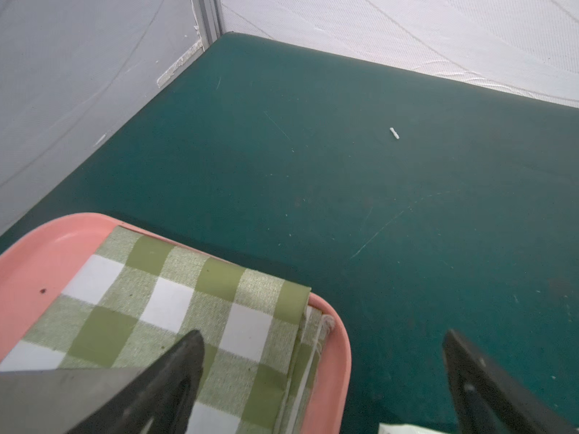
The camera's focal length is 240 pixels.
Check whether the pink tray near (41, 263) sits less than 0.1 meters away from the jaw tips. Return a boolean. False
